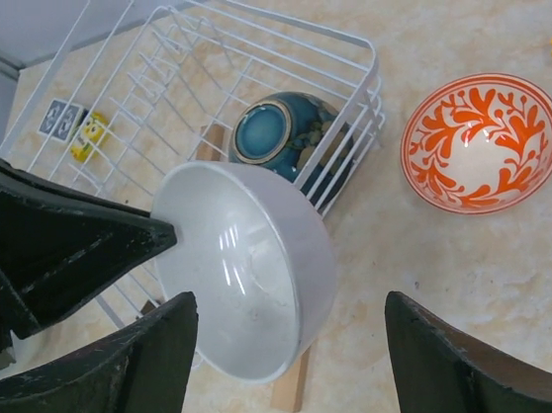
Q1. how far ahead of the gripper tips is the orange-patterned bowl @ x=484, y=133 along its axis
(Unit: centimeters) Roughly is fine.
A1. ~22 centimeters

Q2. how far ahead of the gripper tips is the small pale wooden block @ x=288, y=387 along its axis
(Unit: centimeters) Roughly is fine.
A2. ~7 centimeters

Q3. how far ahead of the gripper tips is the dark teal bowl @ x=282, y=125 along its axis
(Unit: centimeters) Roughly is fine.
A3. ~23 centimeters

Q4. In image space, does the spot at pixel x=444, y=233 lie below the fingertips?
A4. no

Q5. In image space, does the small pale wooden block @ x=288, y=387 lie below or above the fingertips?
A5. below

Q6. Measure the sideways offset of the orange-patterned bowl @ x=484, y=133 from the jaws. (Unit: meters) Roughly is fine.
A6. 0.16 meters to the right

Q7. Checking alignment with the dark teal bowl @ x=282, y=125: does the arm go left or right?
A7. left

